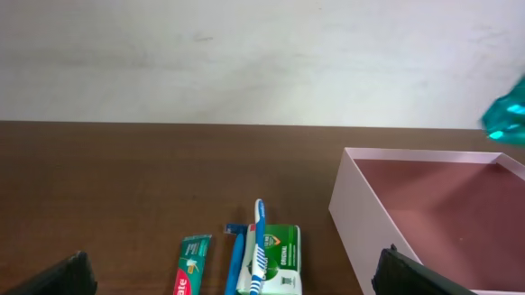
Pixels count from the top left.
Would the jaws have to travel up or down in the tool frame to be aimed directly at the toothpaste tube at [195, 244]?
down
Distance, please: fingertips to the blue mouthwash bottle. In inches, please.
10.9 in
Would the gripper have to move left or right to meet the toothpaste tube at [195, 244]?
left
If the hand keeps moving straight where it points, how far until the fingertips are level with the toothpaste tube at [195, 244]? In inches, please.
6.7 in
